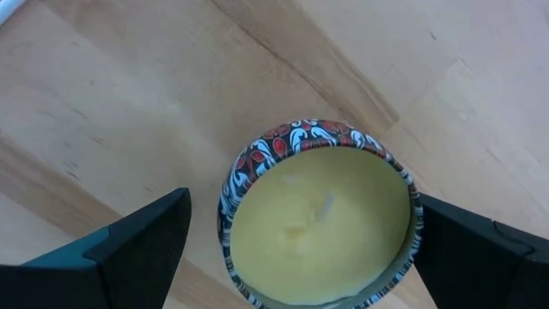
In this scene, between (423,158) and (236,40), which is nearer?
(236,40)

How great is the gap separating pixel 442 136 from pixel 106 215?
13.7 centimetres

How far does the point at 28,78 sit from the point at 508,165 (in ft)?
0.618

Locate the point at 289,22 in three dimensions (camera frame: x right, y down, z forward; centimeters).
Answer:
(0.5, -4.5, 9.8)

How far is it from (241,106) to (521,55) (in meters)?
0.111

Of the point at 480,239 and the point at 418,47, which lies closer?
the point at 480,239

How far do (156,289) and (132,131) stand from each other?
54 millimetres

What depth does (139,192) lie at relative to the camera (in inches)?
4.21

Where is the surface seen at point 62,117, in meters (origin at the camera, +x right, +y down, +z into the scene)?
(-0.073, -0.013, 0.096)

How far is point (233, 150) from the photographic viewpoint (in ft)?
0.352

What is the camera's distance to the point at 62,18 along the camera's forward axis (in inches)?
3.50

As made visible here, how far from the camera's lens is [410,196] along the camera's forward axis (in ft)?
0.286

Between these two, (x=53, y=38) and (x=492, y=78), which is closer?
(x=53, y=38)

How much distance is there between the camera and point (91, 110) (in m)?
0.097

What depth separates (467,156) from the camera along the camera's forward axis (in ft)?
0.399

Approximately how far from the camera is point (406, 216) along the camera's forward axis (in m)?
0.091

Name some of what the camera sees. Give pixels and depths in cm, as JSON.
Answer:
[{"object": "patterned tealight", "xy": [318, 217], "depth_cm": 9.6}]

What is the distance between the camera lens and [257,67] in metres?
0.101
